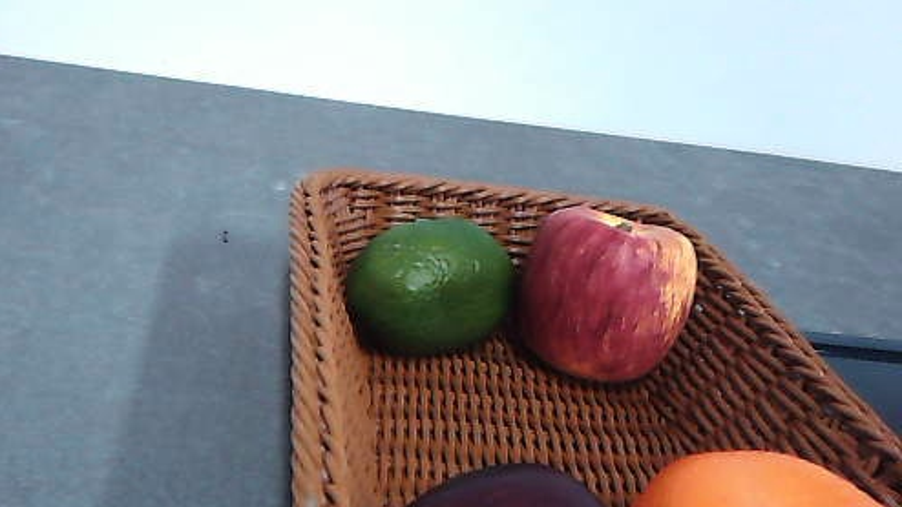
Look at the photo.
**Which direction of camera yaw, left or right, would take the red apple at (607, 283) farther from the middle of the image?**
Left

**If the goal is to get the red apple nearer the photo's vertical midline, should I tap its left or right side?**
Right

